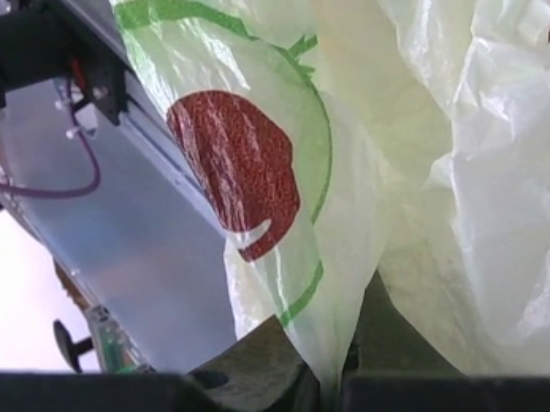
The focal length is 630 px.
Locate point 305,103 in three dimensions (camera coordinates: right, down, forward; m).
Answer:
(0.005, -0.016, 0.099)

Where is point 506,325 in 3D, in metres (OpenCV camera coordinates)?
(0.048, 0.025, 0.124)

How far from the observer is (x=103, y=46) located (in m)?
0.527

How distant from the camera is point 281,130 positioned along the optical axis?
9.5 centimetres

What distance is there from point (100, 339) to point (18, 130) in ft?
1.038

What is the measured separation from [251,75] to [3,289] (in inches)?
90.80

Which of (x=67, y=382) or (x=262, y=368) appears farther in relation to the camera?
(x=262, y=368)

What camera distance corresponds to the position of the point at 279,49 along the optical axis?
0.332ft

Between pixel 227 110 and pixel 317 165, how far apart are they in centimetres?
1.6

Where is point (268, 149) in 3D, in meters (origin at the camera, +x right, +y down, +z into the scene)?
(-0.001, -0.008, 0.094)

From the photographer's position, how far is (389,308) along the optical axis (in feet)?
0.345

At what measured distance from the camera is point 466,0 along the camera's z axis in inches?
4.51

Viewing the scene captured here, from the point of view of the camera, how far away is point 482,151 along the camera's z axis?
114 mm

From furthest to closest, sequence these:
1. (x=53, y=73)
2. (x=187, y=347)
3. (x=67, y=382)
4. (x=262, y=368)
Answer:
(x=187, y=347)
(x=53, y=73)
(x=262, y=368)
(x=67, y=382)

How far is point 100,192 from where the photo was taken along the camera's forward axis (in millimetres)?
716

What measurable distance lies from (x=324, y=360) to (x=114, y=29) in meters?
0.466

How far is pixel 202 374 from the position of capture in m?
0.080

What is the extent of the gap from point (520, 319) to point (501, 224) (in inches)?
0.83

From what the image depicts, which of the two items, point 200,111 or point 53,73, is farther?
point 53,73

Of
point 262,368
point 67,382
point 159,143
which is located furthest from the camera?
point 159,143

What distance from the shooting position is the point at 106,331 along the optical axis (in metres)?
0.951

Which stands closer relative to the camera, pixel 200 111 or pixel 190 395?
pixel 190 395
